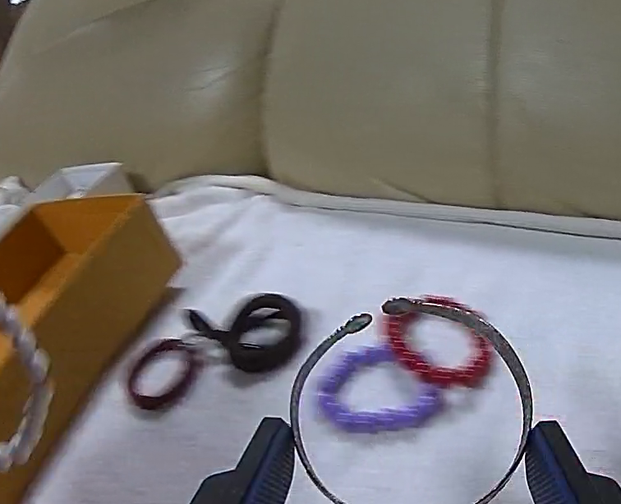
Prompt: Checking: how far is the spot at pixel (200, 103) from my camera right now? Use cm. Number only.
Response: 50.3

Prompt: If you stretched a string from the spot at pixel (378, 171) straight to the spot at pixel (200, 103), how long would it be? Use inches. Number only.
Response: 9.4

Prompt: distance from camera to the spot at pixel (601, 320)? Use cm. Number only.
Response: 23.1

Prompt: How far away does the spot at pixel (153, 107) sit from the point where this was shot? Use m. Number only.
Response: 0.531

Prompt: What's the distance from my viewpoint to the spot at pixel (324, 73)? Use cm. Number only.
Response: 39.6

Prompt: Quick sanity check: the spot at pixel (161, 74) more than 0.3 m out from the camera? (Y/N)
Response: Y.

